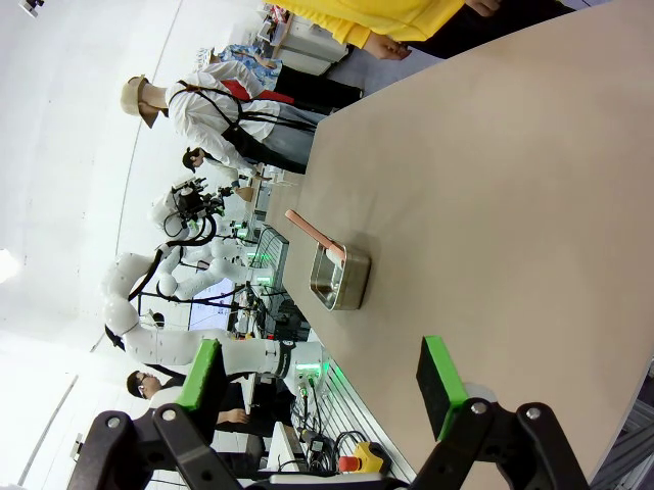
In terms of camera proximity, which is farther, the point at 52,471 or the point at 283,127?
the point at 52,471

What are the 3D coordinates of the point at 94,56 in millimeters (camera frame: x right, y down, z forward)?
(-3039, -2515, 3635)

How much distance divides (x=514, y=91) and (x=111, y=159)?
15.530ft

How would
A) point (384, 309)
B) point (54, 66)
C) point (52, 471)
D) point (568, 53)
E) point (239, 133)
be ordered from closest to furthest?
1. point (568, 53)
2. point (384, 309)
3. point (239, 133)
4. point (52, 471)
5. point (54, 66)

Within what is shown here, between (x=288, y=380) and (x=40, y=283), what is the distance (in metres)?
4.595

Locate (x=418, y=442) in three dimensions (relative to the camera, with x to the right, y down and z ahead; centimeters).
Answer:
(12.0, 25.9, 44.3)

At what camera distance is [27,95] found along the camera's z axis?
338.3 cm

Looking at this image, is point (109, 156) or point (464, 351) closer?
point (464, 351)

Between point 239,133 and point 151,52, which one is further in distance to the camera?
point 151,52

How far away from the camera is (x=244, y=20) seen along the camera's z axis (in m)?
4.231

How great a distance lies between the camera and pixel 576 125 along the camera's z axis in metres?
0.299

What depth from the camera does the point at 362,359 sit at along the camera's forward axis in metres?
0.644

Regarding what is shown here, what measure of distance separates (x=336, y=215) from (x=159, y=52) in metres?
4.469

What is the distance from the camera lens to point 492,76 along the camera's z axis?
434 millimetres

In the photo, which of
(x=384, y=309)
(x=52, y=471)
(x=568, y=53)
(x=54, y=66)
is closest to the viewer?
(x=568, y=53)

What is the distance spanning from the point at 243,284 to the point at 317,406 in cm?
126.8

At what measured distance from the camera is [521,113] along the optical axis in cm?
37.7

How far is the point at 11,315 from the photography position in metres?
3.701

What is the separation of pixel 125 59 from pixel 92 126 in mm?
952

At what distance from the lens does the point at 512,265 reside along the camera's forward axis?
1.201 feet

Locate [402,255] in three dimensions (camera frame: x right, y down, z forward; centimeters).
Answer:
(11.8, 0.8, 58.9)

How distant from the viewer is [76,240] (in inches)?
156.67

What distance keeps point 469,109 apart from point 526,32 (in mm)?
144
